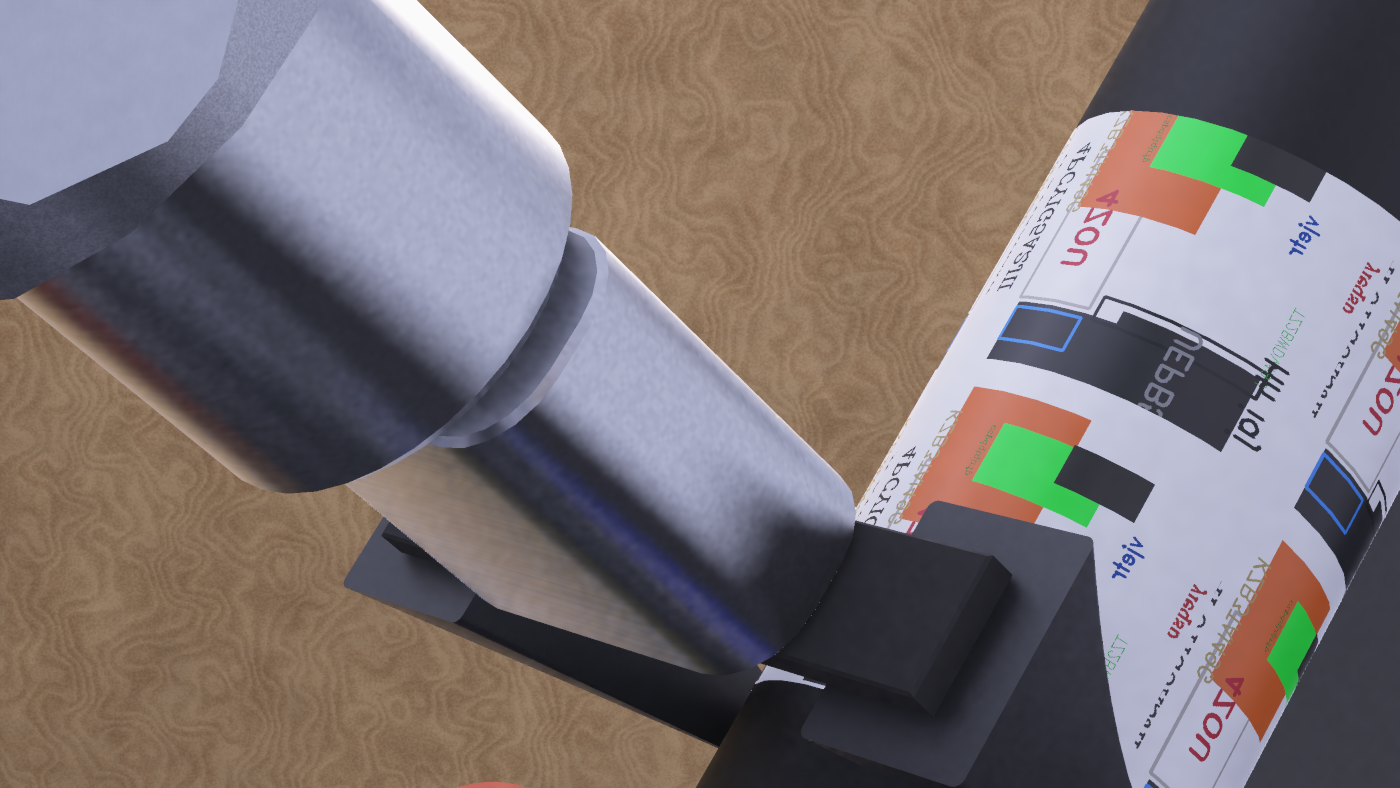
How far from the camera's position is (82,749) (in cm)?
125.4

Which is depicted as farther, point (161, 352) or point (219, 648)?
point (219, 648)

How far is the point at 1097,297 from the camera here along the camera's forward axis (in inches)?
20.70

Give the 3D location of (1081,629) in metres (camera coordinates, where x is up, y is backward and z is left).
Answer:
(-0.032, -0.451, -0.051)

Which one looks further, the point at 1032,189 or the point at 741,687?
the point at 1032,189

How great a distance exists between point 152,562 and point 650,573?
0.809 meters

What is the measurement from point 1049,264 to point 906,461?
3.9 cm

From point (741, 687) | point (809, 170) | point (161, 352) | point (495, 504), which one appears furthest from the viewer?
point (809, 170)

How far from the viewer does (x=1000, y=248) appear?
118.9cm

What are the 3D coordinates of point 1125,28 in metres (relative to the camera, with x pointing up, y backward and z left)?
(0.127, -1.159, -0.147)

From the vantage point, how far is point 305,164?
15.58 inches

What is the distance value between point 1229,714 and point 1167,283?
68mm

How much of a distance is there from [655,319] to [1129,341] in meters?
0.115

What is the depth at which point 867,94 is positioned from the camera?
1.164 metres

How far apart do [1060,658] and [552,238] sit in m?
0.090

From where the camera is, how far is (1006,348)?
531 millimetres

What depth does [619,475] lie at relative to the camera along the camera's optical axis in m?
0.429

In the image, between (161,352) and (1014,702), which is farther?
(1014,702)

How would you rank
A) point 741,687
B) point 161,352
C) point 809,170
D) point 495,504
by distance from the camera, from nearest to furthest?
point 161,352, point 495,504, point 741,687, point 809,170

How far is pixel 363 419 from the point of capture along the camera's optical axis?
417 mm

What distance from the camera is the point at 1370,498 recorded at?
20.96 inches

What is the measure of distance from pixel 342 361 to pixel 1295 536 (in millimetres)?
177

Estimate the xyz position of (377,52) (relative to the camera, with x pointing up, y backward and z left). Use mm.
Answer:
(41, -404, 39)
